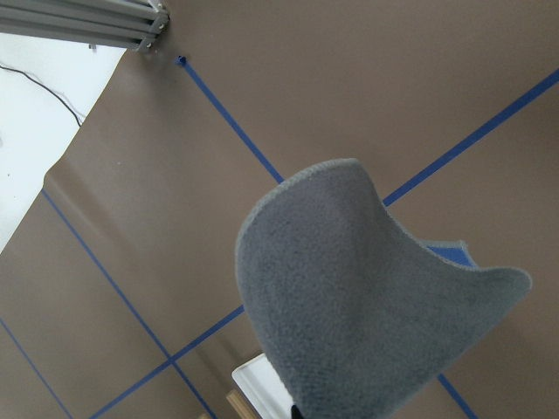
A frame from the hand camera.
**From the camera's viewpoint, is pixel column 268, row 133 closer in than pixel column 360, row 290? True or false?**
false

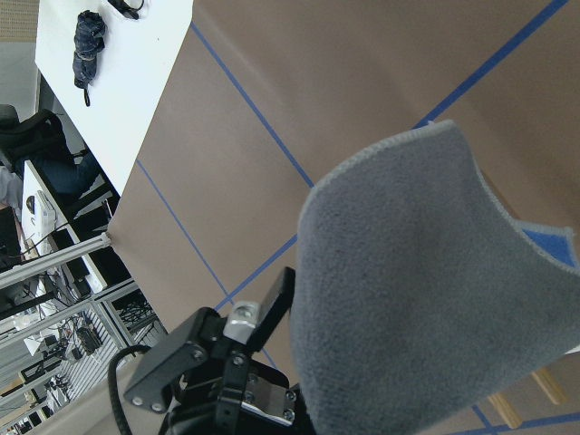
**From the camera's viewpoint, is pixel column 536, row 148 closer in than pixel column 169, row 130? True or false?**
true

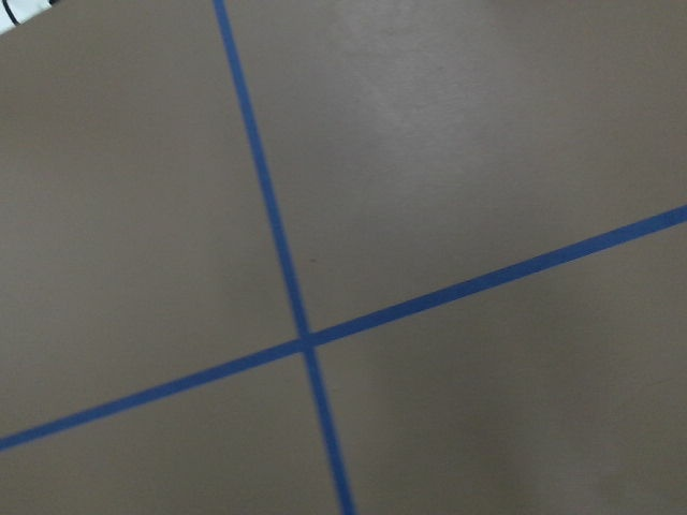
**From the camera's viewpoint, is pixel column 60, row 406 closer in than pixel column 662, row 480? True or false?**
false

